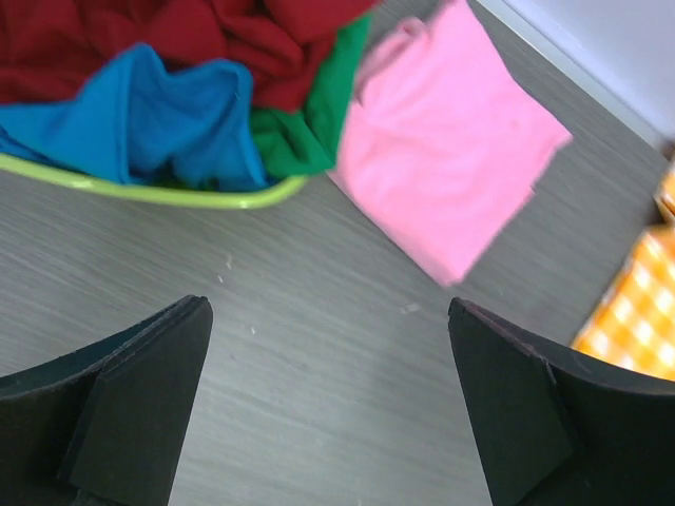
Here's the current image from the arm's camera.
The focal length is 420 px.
Input: Swiping the pink tee away from the gripper: right or left, from the camera's view?
Output: Right
Input: If you stood in front of the camera looking at it, would the pink tee be on your left?
Output: Yes
Input: Suppose a robot drags the blue cloth located at 141,120 a little to the left. Relative to the image, is that away from the centre or toward the centre?
Output: Away from the centre
